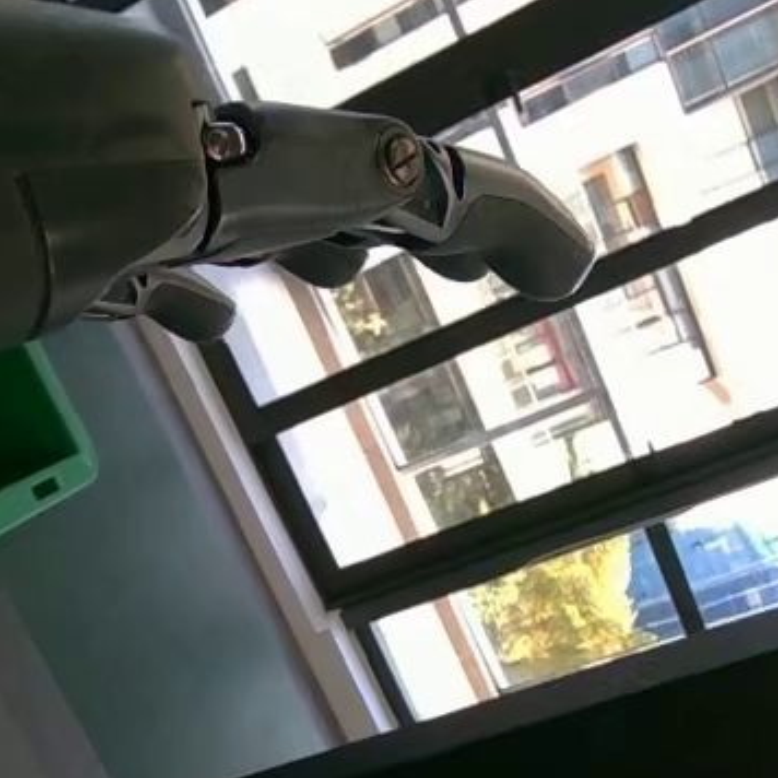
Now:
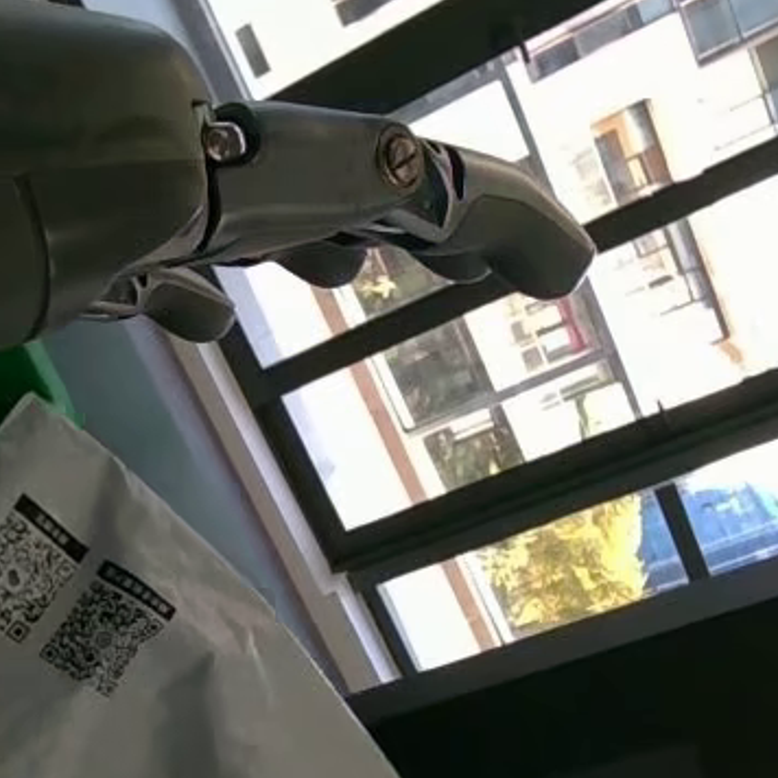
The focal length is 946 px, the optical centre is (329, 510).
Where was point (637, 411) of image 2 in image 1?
[627, 452]
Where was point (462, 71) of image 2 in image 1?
[456, 119]
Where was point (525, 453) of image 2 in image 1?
[516, 492]
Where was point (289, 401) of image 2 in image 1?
[284, 438]
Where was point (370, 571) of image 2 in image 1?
[363, 609]
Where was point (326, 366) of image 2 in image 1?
[321, 405]
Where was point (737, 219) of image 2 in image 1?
[725, 262]
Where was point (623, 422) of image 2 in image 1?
[613, 463]
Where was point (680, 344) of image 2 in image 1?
[669, 383]
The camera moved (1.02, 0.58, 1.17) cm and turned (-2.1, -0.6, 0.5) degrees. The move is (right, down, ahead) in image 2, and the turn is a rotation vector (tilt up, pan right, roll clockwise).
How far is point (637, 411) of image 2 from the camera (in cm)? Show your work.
Match in image 1: (627, 452)
Lens distortion: small
Without the rotation = (627, 452) rotated by (2.1, 0.6, -0.5) degrees = (638, 414)
Parallax in y = 414 - 411 = 3 px, too small to triangulate
Depth by eye: about 293.6 cm
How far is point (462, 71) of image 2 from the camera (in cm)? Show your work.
Match in image 1: (456, 119)
Lens distortion: small
Without the rotation = (456, 119) rotated by (2.1, 0.6, -0.5) degrees = (465, 76)
Parallax in y = 76 - 71 = 5 px, too small to triangulate
Depth by eye: about 274.1 cm
